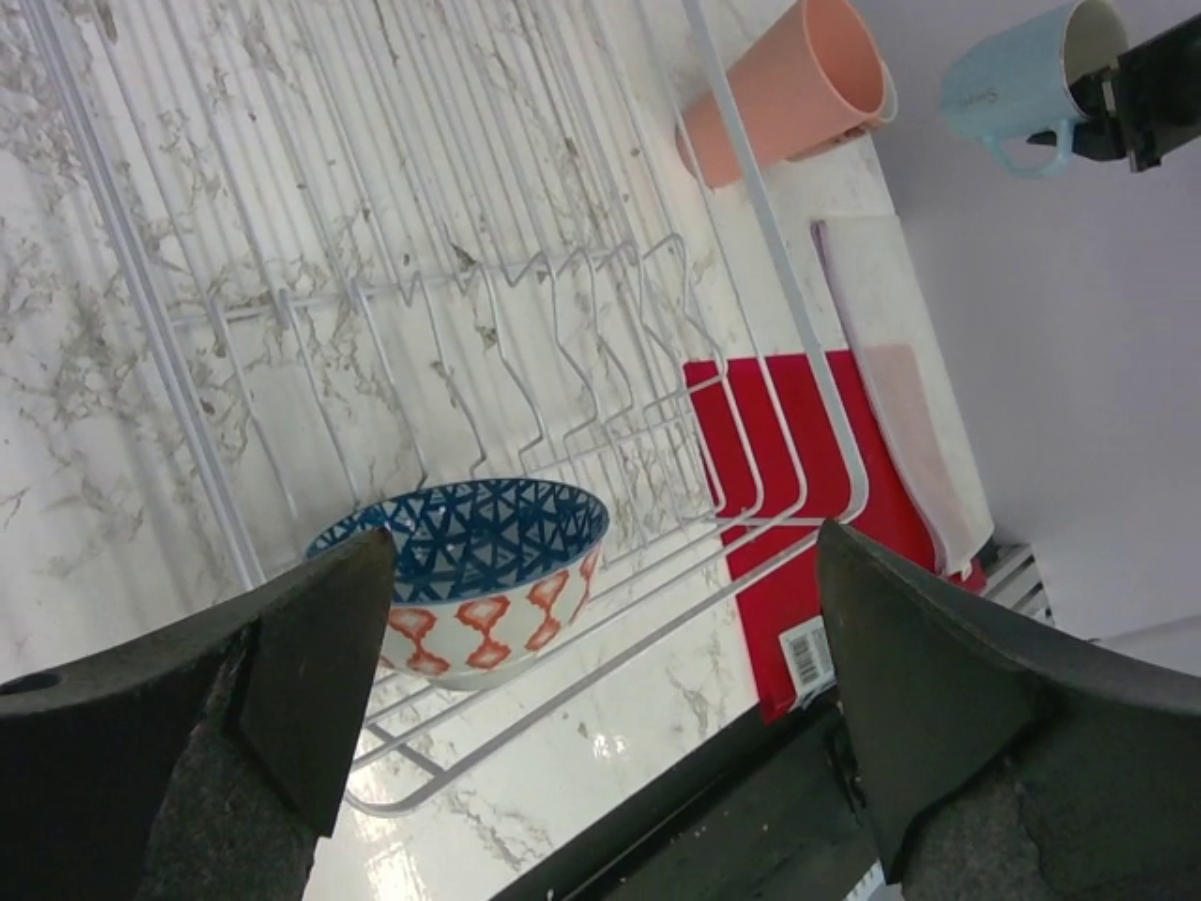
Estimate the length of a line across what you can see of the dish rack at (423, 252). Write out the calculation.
Physical size: about 30.7 cm
Opposite edges: (179, 418), (770, 204)
Size in pixels = sqrt((770 - 179)^2 + (418 - 204)^2) = 629 px
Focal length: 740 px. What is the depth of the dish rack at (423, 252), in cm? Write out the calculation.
Distance = focal length * physical size / size in pixels = 740 * 30.7 / 629 = 36.1 cm
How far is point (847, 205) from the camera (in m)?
0.676
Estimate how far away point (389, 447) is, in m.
0.360
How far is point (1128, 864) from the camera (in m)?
0.063
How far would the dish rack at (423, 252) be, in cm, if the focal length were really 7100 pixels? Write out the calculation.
Distance = focal length * physical size / size in pixels = 7100 * 30.7 / 629 = 346.5 cm
